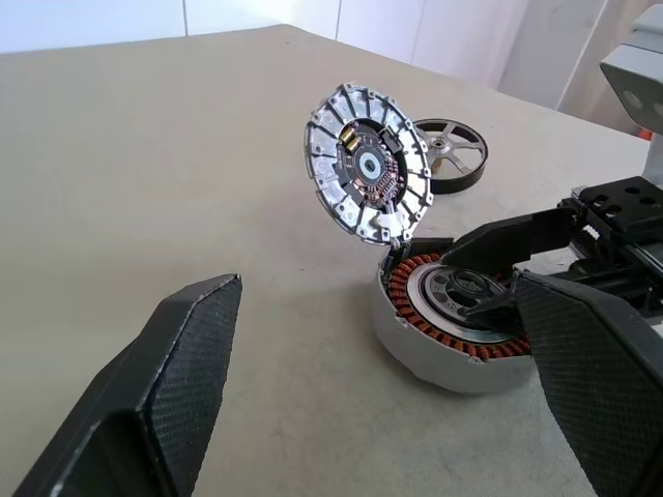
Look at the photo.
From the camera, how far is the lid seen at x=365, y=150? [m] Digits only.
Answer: 0.208
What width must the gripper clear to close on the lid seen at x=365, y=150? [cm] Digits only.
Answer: 7.9
